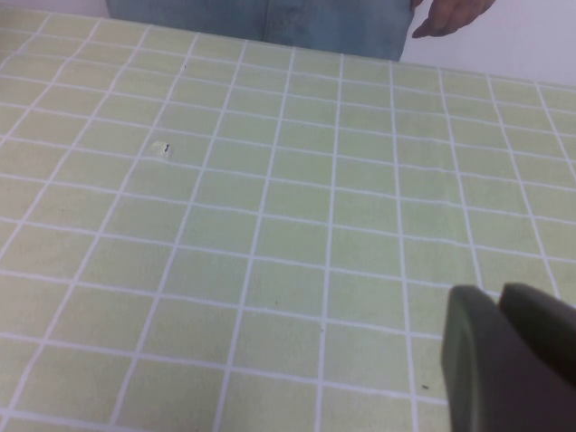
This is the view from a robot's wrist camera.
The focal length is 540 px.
Compute the depth difference, the point at <229, 160> minus the point at <428, 391>. Tell me briefly.
Answer: 0.151 meters behind.
Less than 0.34 meters from the camera: is that where the point at <312, 116> is? Write 1 for yes and 0 for no.
Answer: 0
does the point at <42, 268> exceed 0.55 meters in distance from the camera
Write 1 for yes and 0 for no.
Answer: 0
